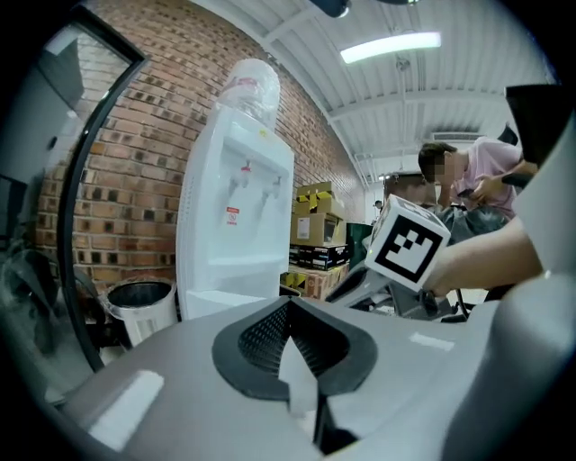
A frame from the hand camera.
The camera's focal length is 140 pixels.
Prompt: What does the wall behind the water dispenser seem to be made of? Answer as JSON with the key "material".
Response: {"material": "brick"}

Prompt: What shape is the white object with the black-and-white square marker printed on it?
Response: Roughly a cube

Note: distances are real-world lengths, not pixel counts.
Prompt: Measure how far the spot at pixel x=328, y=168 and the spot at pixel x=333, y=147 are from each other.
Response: 0.59 metres

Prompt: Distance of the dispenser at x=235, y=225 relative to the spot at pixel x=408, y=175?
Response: 1.28 metres

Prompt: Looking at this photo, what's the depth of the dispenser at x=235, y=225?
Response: 0.33 metres

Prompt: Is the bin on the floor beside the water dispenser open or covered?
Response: The bin is open at the top.

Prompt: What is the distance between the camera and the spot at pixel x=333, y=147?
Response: 2.10 metres

